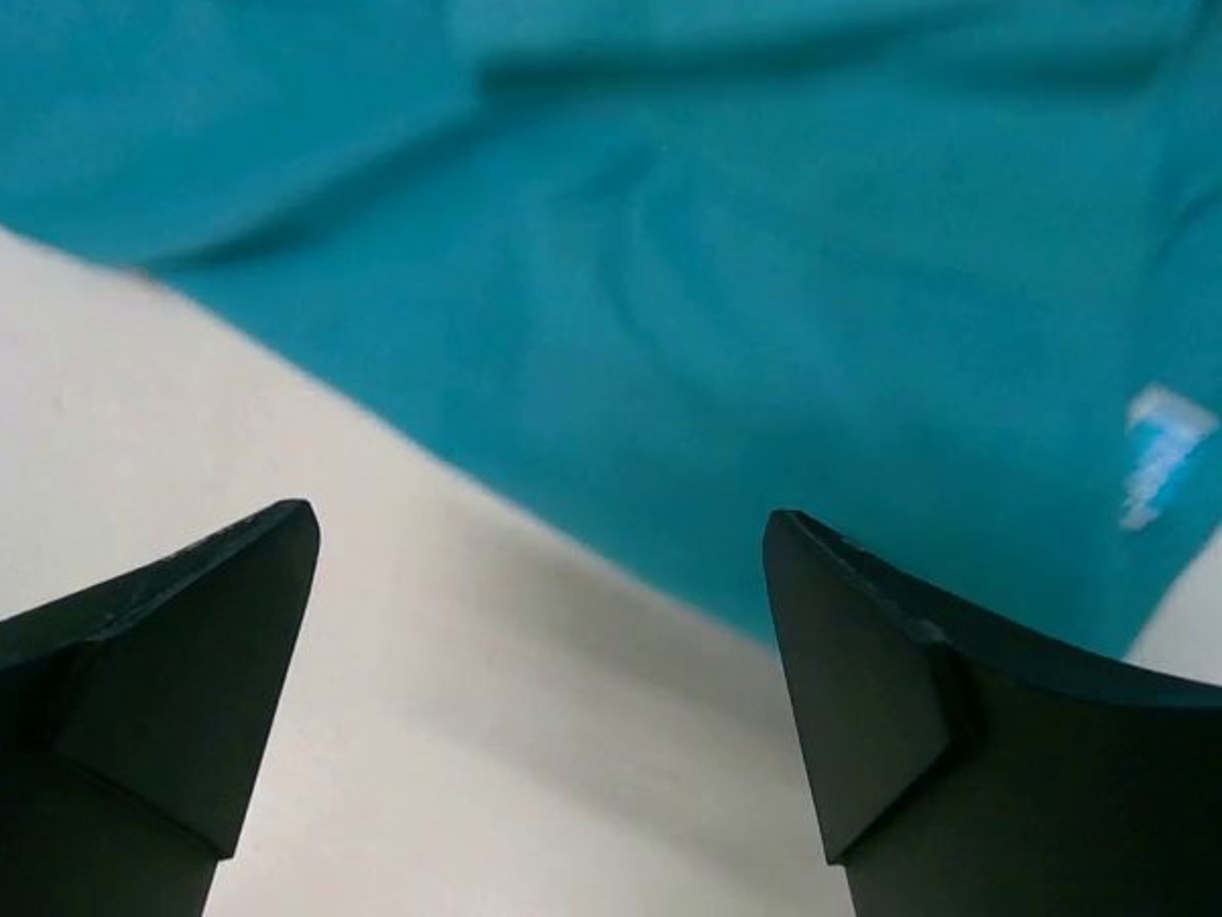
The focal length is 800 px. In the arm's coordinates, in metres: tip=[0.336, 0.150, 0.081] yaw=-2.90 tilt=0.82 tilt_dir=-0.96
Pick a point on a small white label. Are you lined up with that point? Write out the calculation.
Small white label: at (1162, 450)
Where the gripper would land if lowered vertically: (641, 471)
Offset right in the picture ≈ 0.116 m
Offset up in the picture ≈ 0.012 m
Picture right, in the arm's axes = (cos(yaw), sin(yaw)) = (cos(-2.90), sin(-2.90)) = (-0.971, -0.239)
Picture up, in the arm's axes = (-sin(yaw), cos(yaw)) = (0.239, -0.971)
Move = offset right × picture right + offset up × picture up = 0.116 × (-0.971, -0.239) + 0.012 × (0.239, -0.971) = (-0.110, -0.039) m
New position = tip + move = (0.336, 0.150) + (-0.110, -0.039) = (0.226, 0.111) m
Distance to move = √((-0.110)² + (-0.039)²) = 0.117 m
Lined up (within 0.02 m)? 0.117 ≥ 0.02, so no
